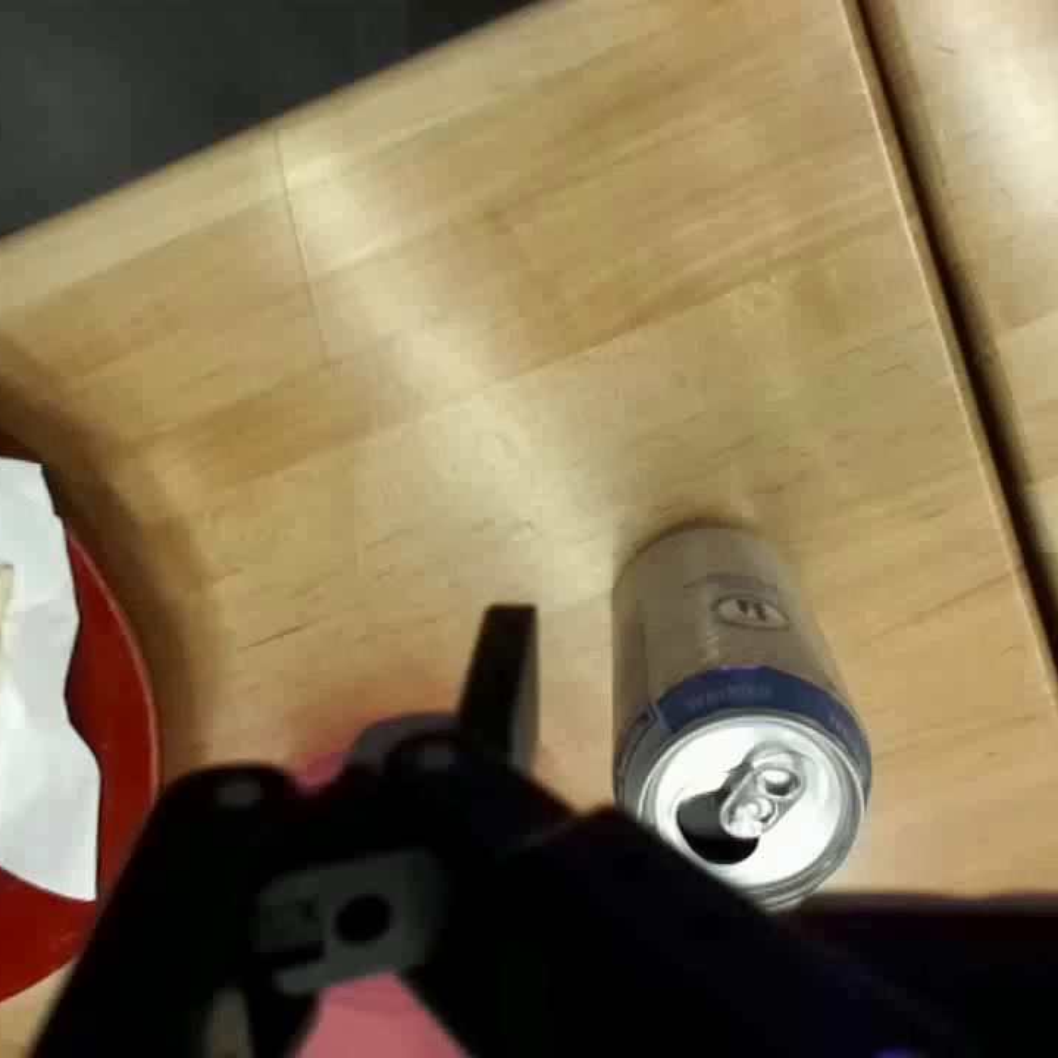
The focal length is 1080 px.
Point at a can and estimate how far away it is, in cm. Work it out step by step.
Pixel: (744, 751)
Edges: (614, 715), (854, 715)
Span in the image = 854 − 614 = 240 px
True span ≈ 6.1 cm
Distance = focal length × true span ÷ span in the image = 1080 × 6.1 ÷ 240 = 27.4 cm
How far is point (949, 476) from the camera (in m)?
0.36
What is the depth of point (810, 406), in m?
0.35
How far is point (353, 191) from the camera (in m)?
0.32
